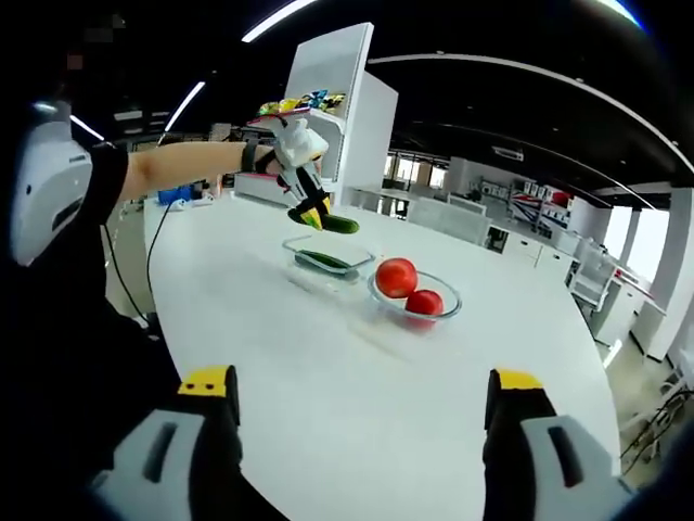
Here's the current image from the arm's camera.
I want to know how far the white table near (x=325, y=369) is from the camera. [cm] Roughly is fine.
The white table near (x=325, y=369) sits about 28 centimeters away.
distance camera the spot at pixel (x=493, y=305)
[cm] Roughly is fine.
51 centimeters, roughly.
The spot at pixel (x=351, y=283) is it farther from camera than the spot at pixel (x=518, y=138)?
No
In terms of depth, which comes first from the camera: the spot at pixel (x=194, y=170) or the spot at pixel (x=498, y=411)?
Should be the spot at pixel (x=498, y=411).
In this picture, how far from the camera is the spot at pixel (x=223, y=150)? [cm] Roughly is fine.
It's roughly 31 centimeters from the lens.
